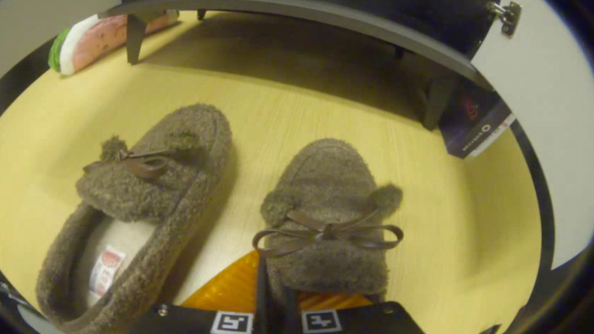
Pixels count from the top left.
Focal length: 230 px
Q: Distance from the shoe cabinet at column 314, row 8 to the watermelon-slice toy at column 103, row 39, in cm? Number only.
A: 35.9
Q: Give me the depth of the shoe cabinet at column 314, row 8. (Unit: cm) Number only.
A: 17.0
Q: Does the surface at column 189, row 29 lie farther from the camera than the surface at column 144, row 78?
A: yes
